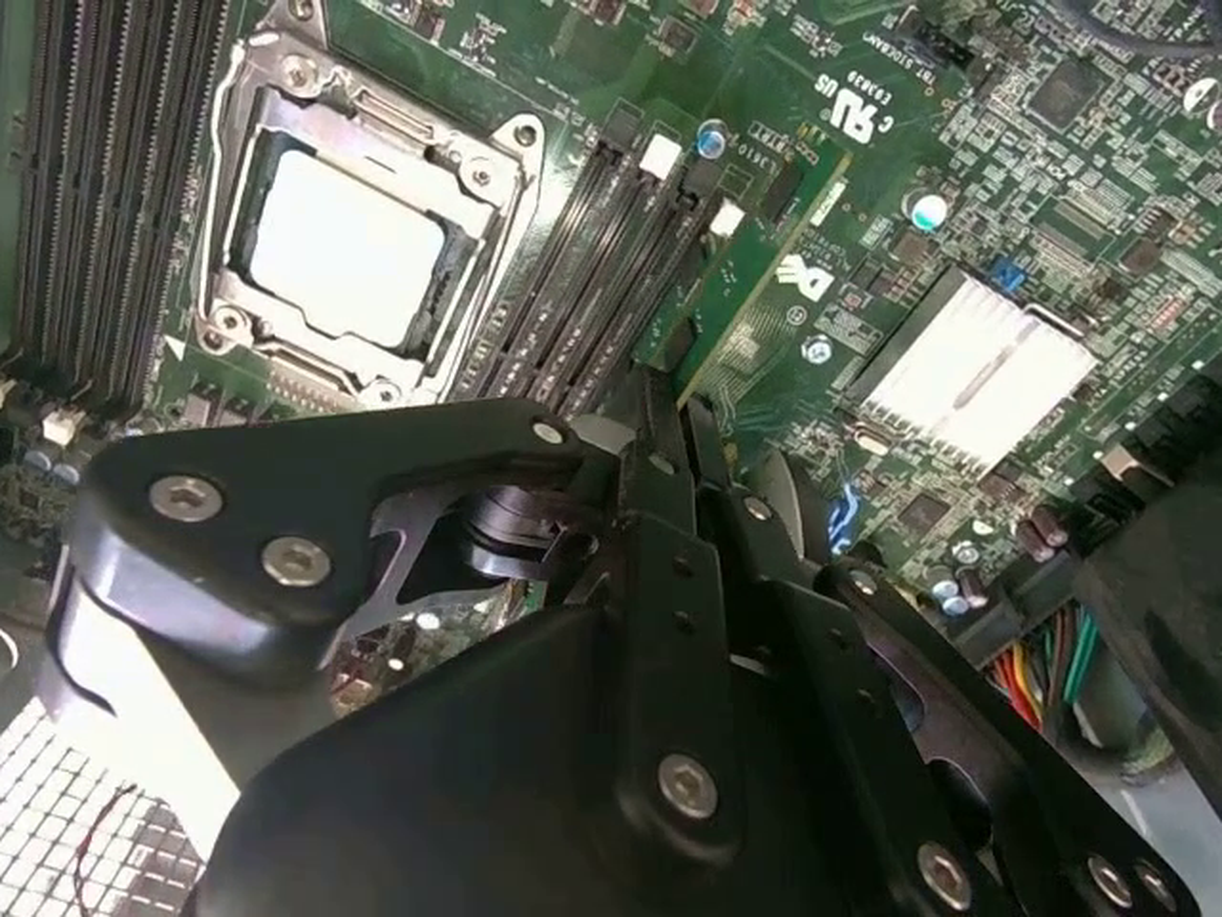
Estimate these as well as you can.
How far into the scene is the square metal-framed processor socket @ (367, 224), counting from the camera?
The depth is 18.7 centimeters.
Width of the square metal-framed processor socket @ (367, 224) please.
Just about 7.6 centimeters.
